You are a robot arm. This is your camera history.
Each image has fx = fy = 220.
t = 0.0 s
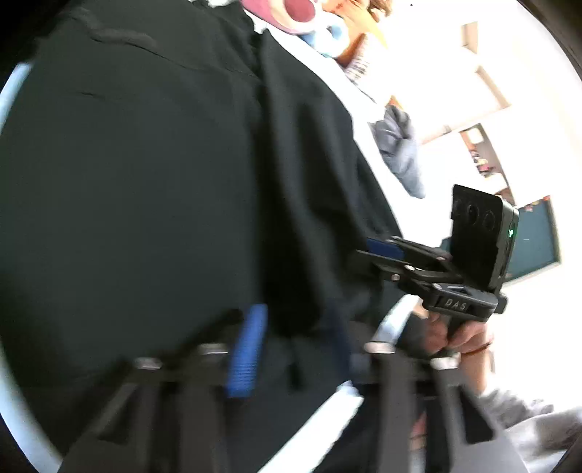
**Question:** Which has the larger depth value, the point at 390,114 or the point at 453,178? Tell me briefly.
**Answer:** the point at 453,178

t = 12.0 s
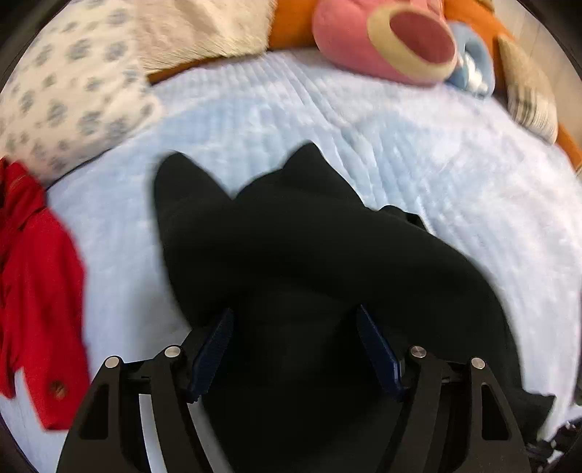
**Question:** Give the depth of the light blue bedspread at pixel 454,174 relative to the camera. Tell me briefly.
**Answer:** 7.5 inches.

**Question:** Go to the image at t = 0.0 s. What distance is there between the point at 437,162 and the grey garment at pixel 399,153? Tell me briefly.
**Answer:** Roughly 76.5 inches.

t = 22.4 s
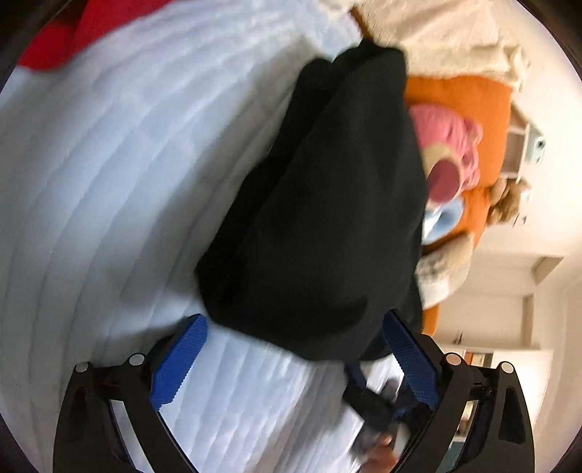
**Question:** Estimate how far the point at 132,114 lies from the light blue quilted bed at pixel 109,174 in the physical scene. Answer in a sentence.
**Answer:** That's roughly 1.0 inches.

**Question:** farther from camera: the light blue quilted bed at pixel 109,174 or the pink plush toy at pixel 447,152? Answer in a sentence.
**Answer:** The pink plush toy is more distant.

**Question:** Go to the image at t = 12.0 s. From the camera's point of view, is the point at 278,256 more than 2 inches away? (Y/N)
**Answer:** Y.

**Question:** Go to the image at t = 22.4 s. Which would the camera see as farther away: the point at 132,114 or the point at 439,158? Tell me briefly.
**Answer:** Looks like the point at 439,158.

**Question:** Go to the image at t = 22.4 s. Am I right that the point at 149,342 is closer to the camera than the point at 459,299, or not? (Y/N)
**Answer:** Y.

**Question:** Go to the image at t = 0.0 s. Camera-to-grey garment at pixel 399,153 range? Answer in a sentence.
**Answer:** Its depth is about 18.8 inches.

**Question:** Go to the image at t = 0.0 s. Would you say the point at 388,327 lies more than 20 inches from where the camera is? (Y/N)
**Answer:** N.

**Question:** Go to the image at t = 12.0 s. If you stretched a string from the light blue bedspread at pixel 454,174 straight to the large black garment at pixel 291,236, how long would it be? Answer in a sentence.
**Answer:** It's about 8.3 inches.

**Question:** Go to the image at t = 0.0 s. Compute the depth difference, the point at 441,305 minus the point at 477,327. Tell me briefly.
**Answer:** Just about -1.3 inches.

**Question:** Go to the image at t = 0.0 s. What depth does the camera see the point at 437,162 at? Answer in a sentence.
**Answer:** It's roughly 72.5 inches from the lens.

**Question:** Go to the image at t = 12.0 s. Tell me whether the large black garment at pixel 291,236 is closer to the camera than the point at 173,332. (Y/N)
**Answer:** Y.

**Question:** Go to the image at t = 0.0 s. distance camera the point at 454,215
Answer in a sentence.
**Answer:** It's 7.2 inches away.

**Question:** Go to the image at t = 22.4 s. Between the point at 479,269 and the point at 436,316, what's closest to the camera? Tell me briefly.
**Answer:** The point at 436,316, I think.

